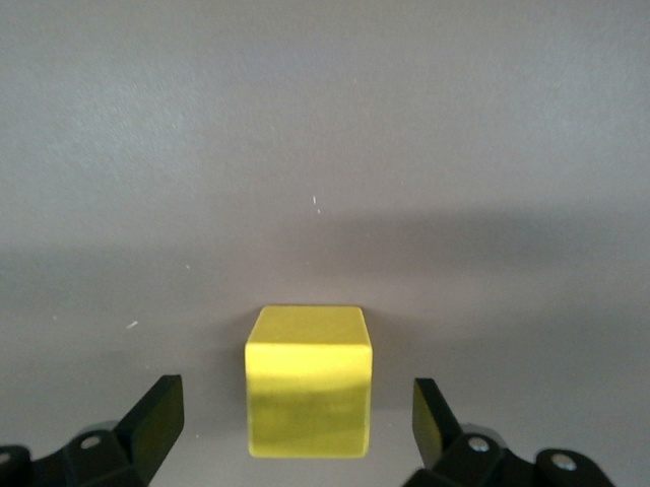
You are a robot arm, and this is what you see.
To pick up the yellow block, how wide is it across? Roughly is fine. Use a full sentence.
The yellow block is approximately 5 cm in width.
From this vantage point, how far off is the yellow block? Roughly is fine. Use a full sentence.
The distance between the lens and the yellow block is 15 cm.
